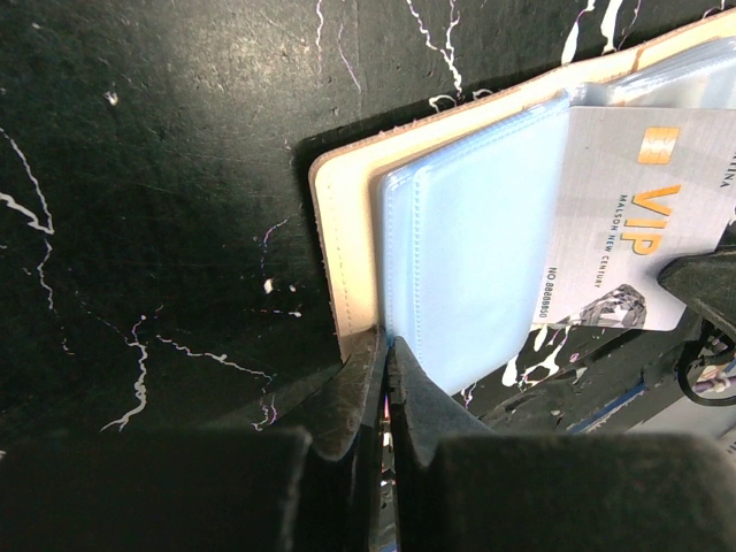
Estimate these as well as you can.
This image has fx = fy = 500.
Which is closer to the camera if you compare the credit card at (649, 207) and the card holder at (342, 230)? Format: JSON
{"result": "card holder"}
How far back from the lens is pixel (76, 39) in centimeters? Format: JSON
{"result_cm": 7.8}
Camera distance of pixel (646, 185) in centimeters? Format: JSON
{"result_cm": 14.1}
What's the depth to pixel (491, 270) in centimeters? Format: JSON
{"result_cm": 14.6}
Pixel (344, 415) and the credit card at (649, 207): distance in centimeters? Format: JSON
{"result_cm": 11.7}
